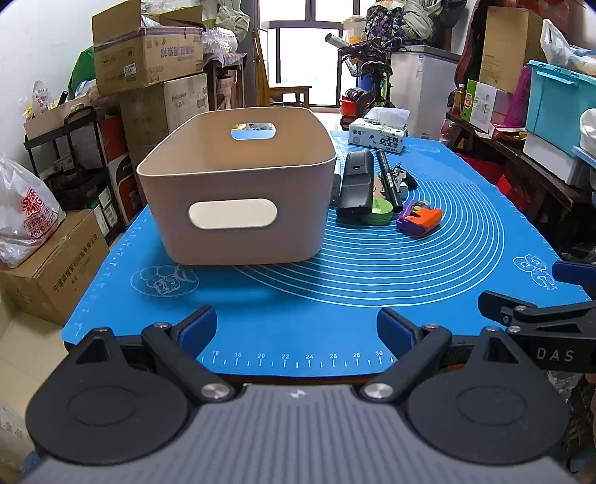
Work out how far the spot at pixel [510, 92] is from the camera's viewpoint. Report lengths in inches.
I'd say 30.6 in.
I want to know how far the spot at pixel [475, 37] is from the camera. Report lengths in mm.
Maybe 886 mm.
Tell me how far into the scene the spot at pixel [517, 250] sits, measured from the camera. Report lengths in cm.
About 32.9 cm.
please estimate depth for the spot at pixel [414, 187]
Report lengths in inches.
The camera is 18.5 in from the spot at pixel [414, 187].
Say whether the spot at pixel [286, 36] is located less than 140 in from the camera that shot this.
Yes
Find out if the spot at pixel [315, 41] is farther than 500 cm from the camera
No
